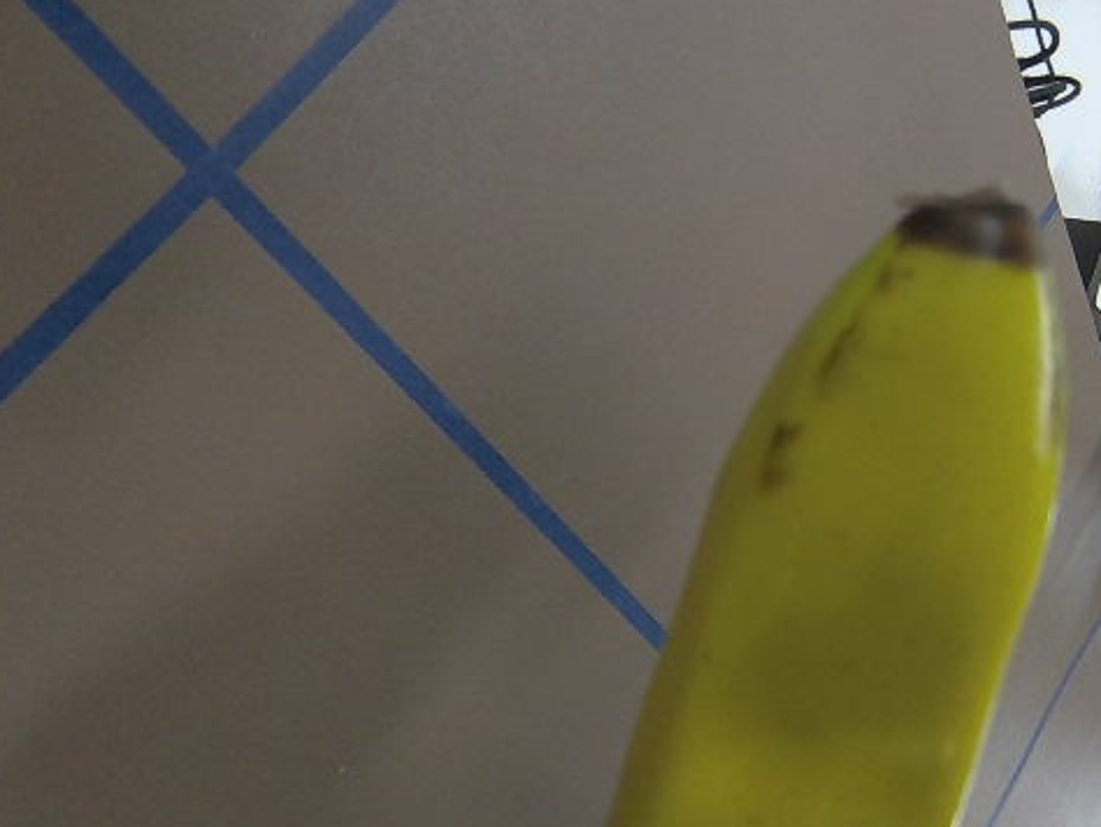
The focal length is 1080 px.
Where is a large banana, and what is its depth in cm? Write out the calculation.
Pixel: (807, 744)
Edges: (704, 527), (1017, 629)
Size in the image = sqrt((1017 - 704)^2 + (629 - 527)^2) = 329 px
Real size: about 3.6 cm
Distance from the camera = focal length * real size / size in the image = 1080 * 3.6 / 329 = 11.8 cm
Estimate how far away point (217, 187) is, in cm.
33.3
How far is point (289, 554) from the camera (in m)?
0.377
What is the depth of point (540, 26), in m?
0.401
